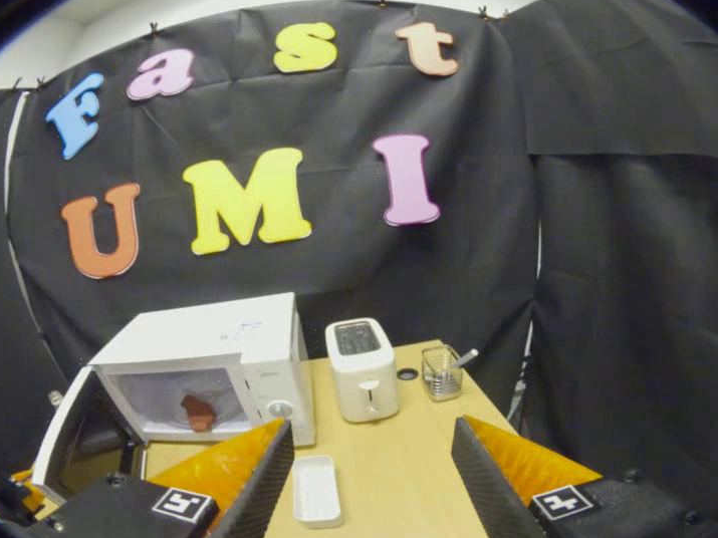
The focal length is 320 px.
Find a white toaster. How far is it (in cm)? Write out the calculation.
Pixel: (363, 360)
Endpoints: (334, 375), (394, 363)
Apparent size = √((394 - 334)² + (375 - 363)²) = 61 px
Actual size ≈ 12.0 cm
Distance from the camera = focal length · actual size / apparent size = 320 · 12.0 / 61 = 63.0 cm
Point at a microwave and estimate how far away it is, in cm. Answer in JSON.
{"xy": [216, 353], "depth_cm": 48.3}
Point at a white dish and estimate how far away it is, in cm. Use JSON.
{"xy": [318, 511], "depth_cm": 41.2}
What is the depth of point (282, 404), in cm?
51.0
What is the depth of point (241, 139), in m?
0.790
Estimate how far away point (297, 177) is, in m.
0.856
